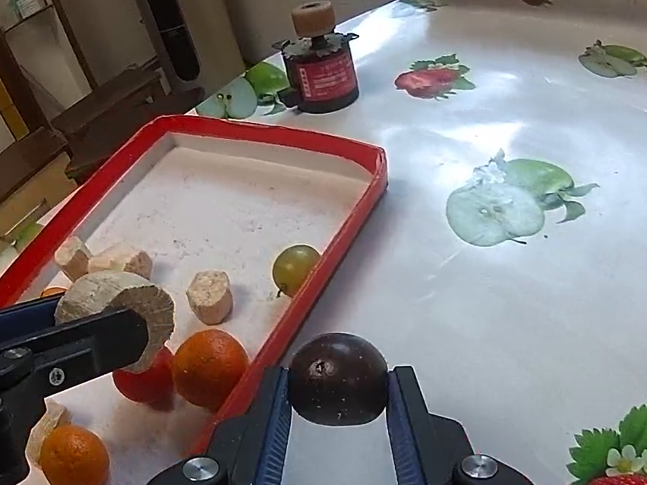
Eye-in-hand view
Quick check: the dark round plum wider than 1.4 centimetres? True or false?
=> True.
Which is the closer of the two, the dark round plum or the green fruit seen at (295, 262)?
=> dark round plum
What's farther from the viewpoint: the chunk seen at (210, 300) or the red-rimmed white tray?
=> red-rimmed white tray
